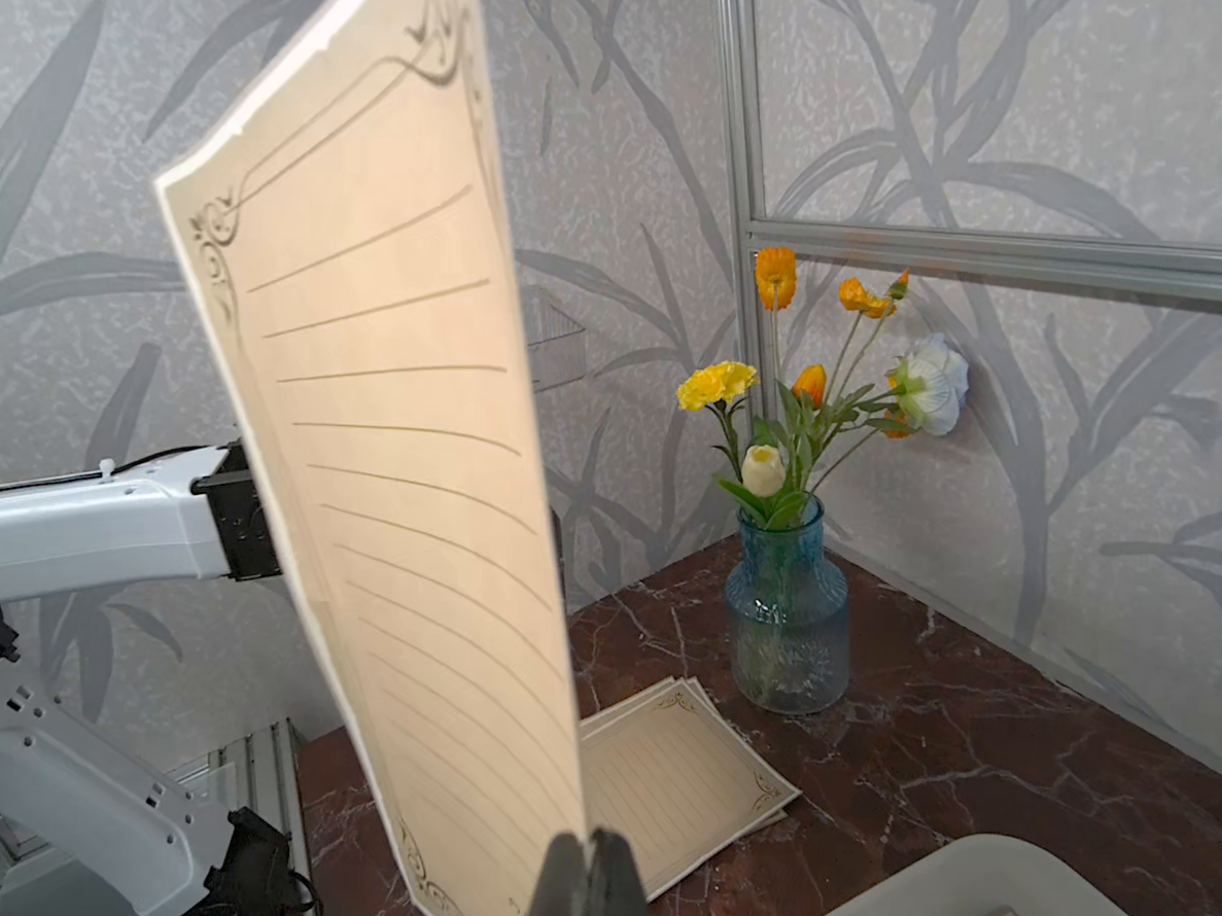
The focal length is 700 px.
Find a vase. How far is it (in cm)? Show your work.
Pixel: (787, 587)
Opposite edges: (780, 531), (798, 714)
Apparent size = sqrt((798 - 780)^2 + (714 - 531)^2) = 184 px
Physical size: about 18.5 cm
Depth = focal length * physical size / apparent size = 700 * 18.5 / 184 = 70.4 cm
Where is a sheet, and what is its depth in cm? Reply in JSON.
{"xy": [334, 206], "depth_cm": 11.0}
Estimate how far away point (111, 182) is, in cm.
62.0
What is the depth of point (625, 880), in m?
0.083
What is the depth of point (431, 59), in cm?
8.4
